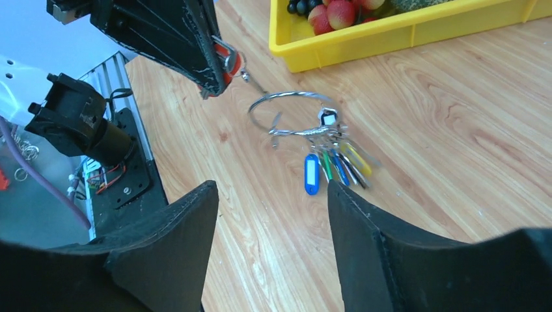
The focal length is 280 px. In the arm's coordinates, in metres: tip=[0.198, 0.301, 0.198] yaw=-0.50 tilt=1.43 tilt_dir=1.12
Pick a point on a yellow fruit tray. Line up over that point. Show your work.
Yellow fruit tray: pixel (459, 17)
Spot straight below the gripper: (321, 255)
Offset right in the image ≈ 0.198 m
Offset up in the image ≈ 0.254 m
Image right, in the arm's axes = (cos(yaw), sin(yaw)) = (cos(-0.50), sin(-0.50)) = (0.878, -0.479)
Image up, in the arm's axes = (-sin(yaw), cos(yaw)) = (0.479, 0.878)
Move = offset right · image right + offset up · image up = 0.198 · (0.878, -0.479) + 0.254 · (0.479, 0.878) = (0.296, 0.128) m
New position = tip + move = (0.198, 0.301) + (0.296, 0.128) = (0.494, 0.429) m
Length of the move = √(0.296² + 0.128²) = 0.322 m
Lined up already (within 0.02 m)? 0.322 ≥ 0.02, so no
